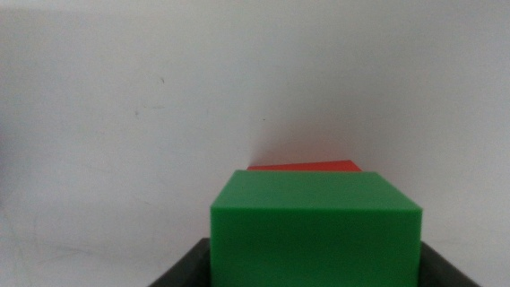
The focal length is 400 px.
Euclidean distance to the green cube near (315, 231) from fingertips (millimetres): 16
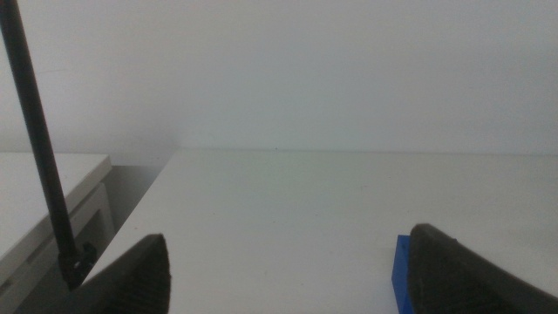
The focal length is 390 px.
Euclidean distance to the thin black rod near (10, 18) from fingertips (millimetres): 390
